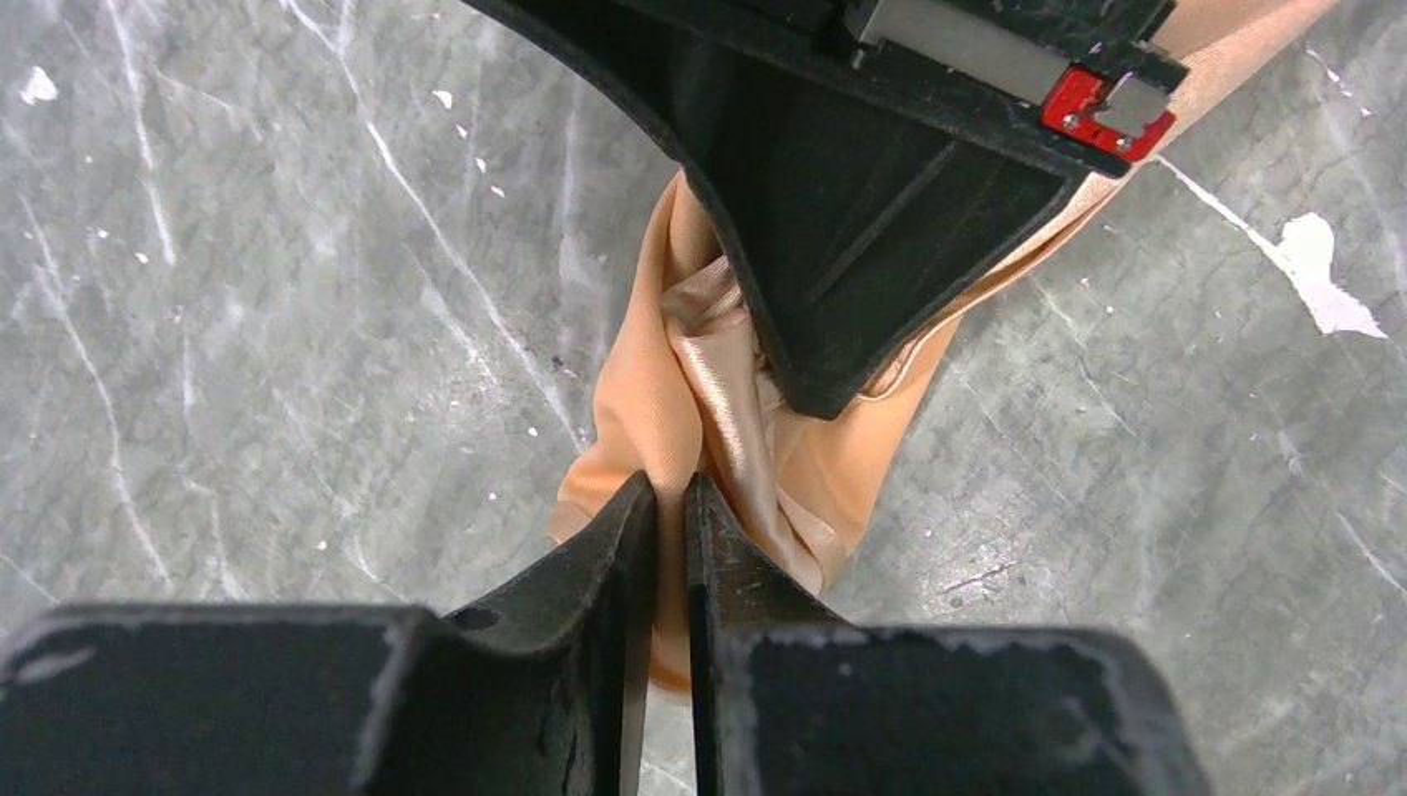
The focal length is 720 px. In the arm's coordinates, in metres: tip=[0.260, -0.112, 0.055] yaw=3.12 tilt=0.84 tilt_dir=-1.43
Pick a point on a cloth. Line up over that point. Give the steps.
Cloth: pixel (691, 410)
Going straight down, the gripper lands at: (710, 457)
Offset right in the image ≈ 0.004 m
Offset up in the image ≈ 0.016 m
Image right, in the arm's axes = (cos(yaw), sin(yaw)) = (cos(3.12), sin(3.12)) = (-1.000, 0.022)
Image up, in the arm's axes = (-sin(yaw), cos(yaw)) = (-0.022, -1.000)
Move = offset right · image right + offset up · image up = 0.004 · (-1.000, 0.022) + 0.016 · (-0.022, -1.000) = (-0.004, -0.016) m
Target = tip + move = (0.260, -0.112) + (-0.004, -0.016) = (0.256, -0.128) m
Distance to move = √((-0.004)² + (-0.016)²) = 0.016 m
Lined up before moving (within 0.02 m)? 0.016 < 0.02, so yes
